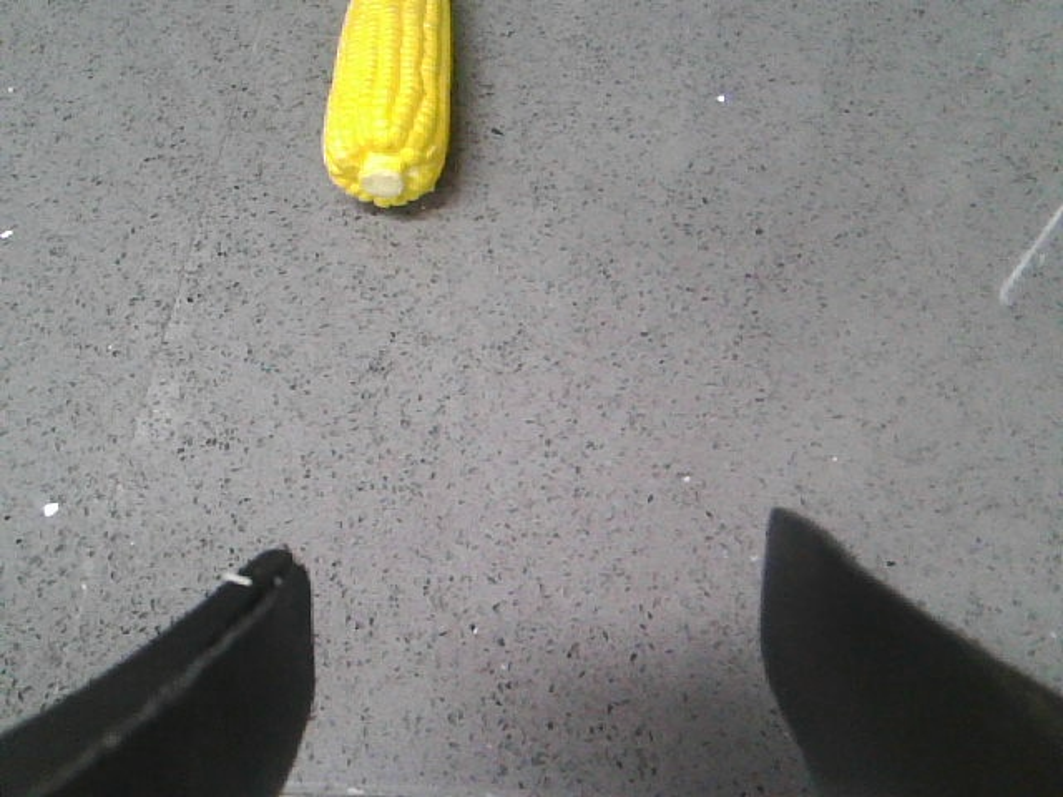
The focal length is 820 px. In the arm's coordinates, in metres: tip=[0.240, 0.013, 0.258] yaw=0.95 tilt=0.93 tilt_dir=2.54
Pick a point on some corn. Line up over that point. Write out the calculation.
Corn: pixel (386, 136)
Going straight down, the gripper lands at: (560, 762)
Offset right in the picture ≈ -0.060 m
Offset up in the picture ≈ 0.213 m
Picture right, in the arm's axes = (cos(yaw), sin(yaw)) = (cos(0.95), sin(0.95)) = (0.582, 0.813)
Picture up, in the arm's axes = (-sin(yaw), cos(yaw)) = (-0.813, 0.582)
Move = offset right × picture right + offset up × picture up = -0.060 × (0.582, 0.813) + 0.213 × (-0.813, 0.582) = (-0.208, 0.075) m
Target = tip + move = (0.240, 0.013) + (-0.208, 0.075) = (0.032, 0.088) m
Distance to move = √((-0.208)² + 0.075²) = 0.221 m
Lined up already (within 0.02 m)? 0.221 ≥ 0.02, so no
